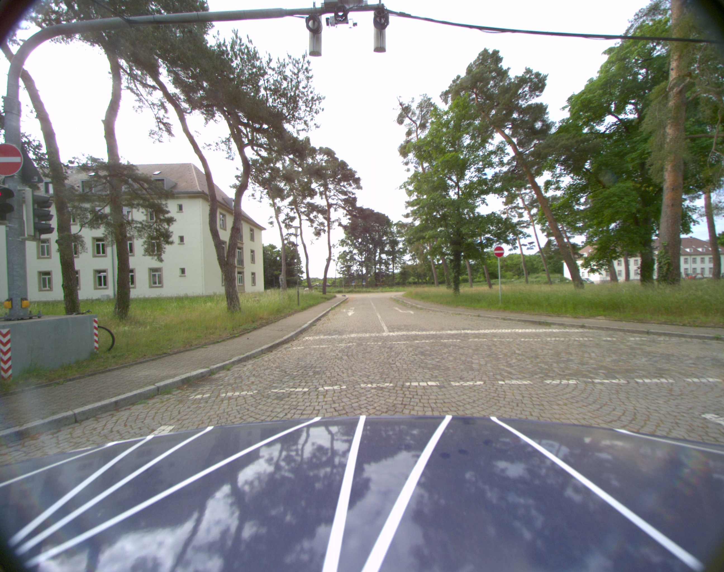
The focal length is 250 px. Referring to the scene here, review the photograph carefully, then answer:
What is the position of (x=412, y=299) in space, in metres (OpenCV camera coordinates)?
(5.00, 1.12, 26.14)

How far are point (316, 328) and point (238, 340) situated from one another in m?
3.21

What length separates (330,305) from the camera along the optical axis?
21.2 meters

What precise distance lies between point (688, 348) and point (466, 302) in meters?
9.46

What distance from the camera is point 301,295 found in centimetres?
2078

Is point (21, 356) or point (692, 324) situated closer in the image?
point (21, 356)

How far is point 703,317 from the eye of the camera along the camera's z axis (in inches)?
311

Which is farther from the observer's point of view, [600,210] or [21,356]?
[600,210]

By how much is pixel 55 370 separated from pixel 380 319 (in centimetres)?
1027

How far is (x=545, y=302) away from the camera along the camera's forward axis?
11.3 metres

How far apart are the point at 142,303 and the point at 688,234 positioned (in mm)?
39735

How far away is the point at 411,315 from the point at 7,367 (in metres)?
13.2

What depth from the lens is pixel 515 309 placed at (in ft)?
40.3

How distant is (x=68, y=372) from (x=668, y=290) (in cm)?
1710

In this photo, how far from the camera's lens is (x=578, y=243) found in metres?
50.5

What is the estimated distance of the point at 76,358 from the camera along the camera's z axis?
198 inches

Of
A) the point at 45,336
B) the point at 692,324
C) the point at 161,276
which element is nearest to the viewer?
the point at 45,336

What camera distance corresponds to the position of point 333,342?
26.1 ft

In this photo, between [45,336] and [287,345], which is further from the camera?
[287,345]

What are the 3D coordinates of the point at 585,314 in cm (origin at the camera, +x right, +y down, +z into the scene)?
(870, 100, 995)

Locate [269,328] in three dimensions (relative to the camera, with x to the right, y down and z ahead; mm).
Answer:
(-3804, 1594, 10330)

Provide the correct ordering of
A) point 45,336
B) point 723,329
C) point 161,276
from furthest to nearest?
point 161,276 > point 723,329 > point 45,336

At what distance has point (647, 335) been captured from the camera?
24.4ft
